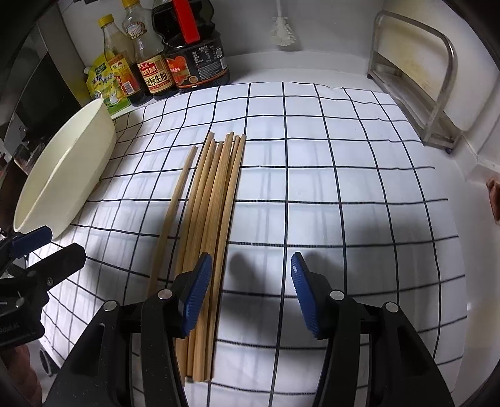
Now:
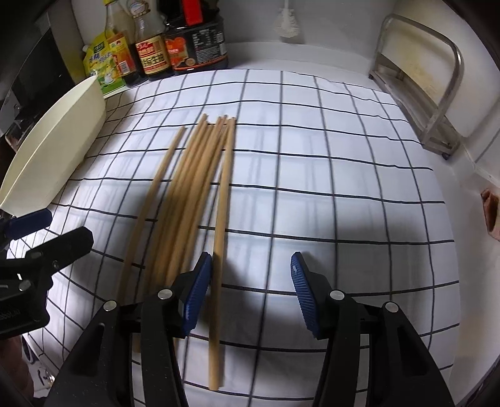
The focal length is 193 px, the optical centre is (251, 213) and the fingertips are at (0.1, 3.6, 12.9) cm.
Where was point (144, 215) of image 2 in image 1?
[166, 233]
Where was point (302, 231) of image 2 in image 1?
[313, 240]
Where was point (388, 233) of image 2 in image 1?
[393, 235]
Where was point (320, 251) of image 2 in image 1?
[330, 257]
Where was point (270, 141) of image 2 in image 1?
[277, 155]
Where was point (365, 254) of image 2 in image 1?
[372, 256]
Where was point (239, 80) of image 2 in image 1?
[243, 96]
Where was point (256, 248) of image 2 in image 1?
[272, 258]
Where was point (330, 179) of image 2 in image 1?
[336, 188]
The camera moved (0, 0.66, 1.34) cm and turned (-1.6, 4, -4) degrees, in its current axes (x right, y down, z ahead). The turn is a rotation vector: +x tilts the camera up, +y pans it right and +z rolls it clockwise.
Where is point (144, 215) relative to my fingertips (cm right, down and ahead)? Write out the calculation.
Match in image 1: (166, 233)
Lens distortion: too large to triangulate
Estimated depth ≈ 14.5 cm
Right of the camera ≈ -9.0 cm
Down from the camera ≈ 0.1 cm
Offset = (right, down, depth) - fingertips = (-9.0, 0.1, 14.5) - (0.1, 3.6, 12.9) = (-9.1, -3.5, 1.6) cm
Between the fingers? no
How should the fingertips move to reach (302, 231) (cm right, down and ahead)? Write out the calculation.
Match in image 1: (313, 240)
Lens distortion: small
Without the rotation = (313, 240) rotated by (1.6, -4, 4) degrees = (296, 238)
Shift in y = 238 - 231 = 7 px, too small to triangulate
Estimated depth ≈ 13.4 cm
Right of the camera ≈ 3.7 cm
Down from the camera ≈ 1.3 cm
Offset = (right, down, depth) - fingertips = (3.7, 1.3, 13.4) - (0.1, 3.6, 12.9) = (3.6, -2.3, 0.5) cm
Between the fingers? no
